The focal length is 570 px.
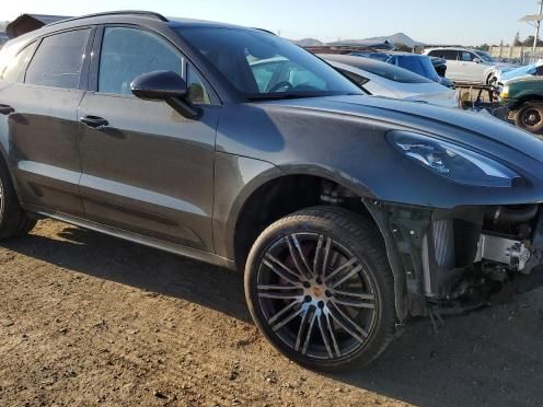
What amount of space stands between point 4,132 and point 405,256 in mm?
3113

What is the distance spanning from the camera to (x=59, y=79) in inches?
153

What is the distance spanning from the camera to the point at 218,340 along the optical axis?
3160 millimetres

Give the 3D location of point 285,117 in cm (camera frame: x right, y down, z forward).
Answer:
(7, -44, 291)

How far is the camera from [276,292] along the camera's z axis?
2.93m

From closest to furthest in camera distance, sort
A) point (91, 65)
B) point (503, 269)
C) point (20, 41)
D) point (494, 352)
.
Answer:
point (503, 269) < point (494, 352) < point (91, 65) < point (20, 41)

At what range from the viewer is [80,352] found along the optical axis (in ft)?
9.78

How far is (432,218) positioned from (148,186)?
167cm

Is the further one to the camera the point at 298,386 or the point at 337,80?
the point at 337,80

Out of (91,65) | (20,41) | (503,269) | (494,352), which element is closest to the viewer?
(503,269)

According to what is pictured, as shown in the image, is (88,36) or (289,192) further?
(88,36)

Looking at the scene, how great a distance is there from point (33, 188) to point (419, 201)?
9.27 ft

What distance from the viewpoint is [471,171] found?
8.44ft

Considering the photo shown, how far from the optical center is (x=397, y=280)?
2.57m

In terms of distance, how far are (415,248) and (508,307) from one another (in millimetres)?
1438

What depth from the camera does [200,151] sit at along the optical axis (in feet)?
10.1

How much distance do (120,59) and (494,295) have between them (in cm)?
260

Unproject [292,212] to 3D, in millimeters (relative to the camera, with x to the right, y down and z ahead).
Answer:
(113, 49, 3019)

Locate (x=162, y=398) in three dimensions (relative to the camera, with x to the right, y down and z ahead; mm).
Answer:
(-501, 898, 2610)

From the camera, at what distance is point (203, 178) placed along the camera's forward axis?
3.09 metres

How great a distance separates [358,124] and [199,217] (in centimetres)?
102

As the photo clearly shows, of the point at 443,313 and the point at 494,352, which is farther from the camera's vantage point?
the point at 494,352

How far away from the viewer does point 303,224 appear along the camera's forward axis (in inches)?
109
